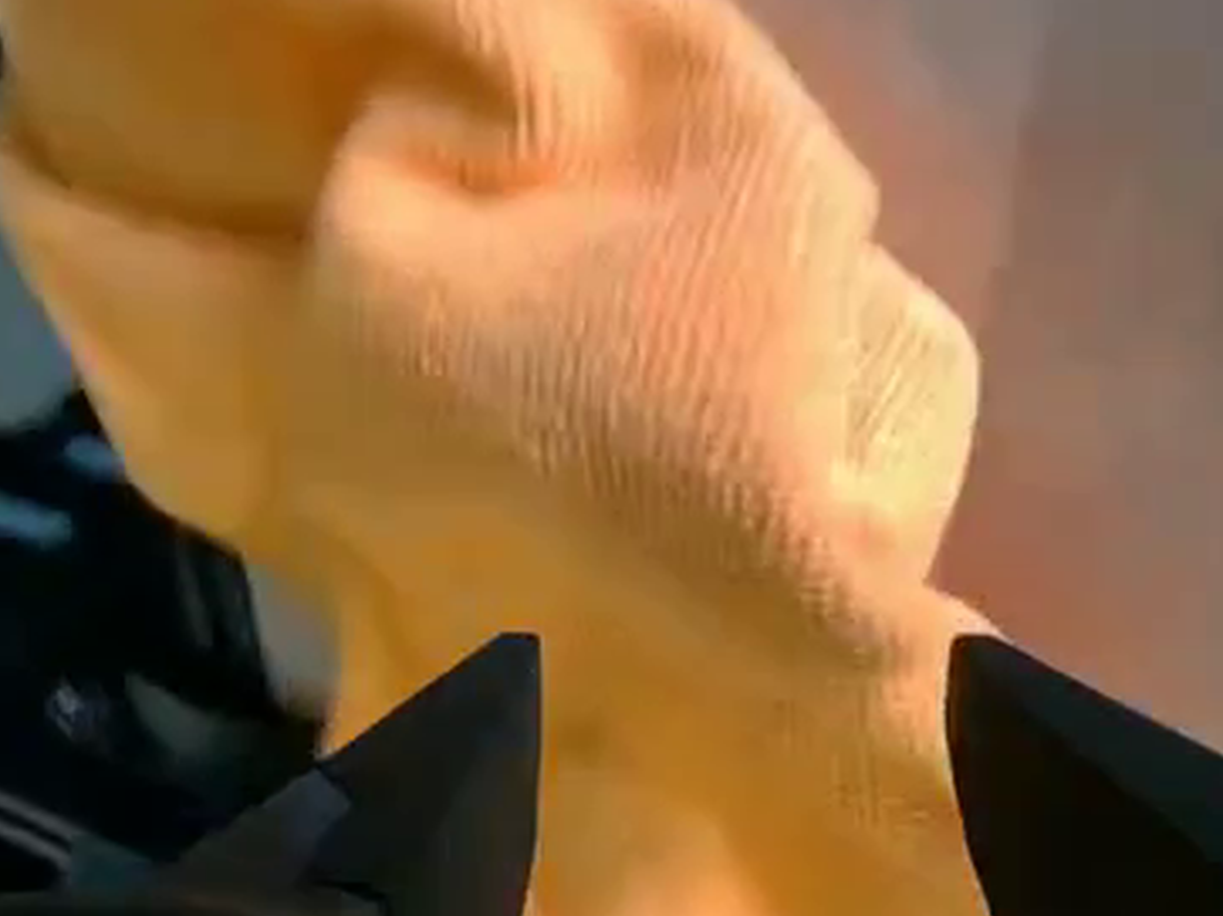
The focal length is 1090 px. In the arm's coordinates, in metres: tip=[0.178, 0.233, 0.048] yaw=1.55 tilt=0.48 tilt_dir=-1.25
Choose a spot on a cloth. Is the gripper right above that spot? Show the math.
Cloth: at (667, 397)
Spot straight below the gripper: (825, 599)
Offset right in the image ≈ -0.017 m
Offset up in the image ≈ 0.024 m
Image right, in the arm's axes = (cos(yaw), sin(yaw)) = (cos(1.55), sin(1.55)) = (0.021, 1.000)
Image up, in the arm's axes = (-sin(yaw), cos(yaw)) = (-1.000, 0.021)
Move = offset right * image right + offset up * image up = -0.017 * (0.021, 1.000) + 0.024 * (-1.000, 0.021) = (-0.024, -0.016) m
New position = tip + move = (0.178, 0.233) + (-0.024, -0.016) = (0.154, 0.217) m
Distance to move = sqrt((-0.024)^2 + (-0.016)^2) = 0.029 m
Lined up (within 0.02 m)? 0.029 >= 0.02, so no
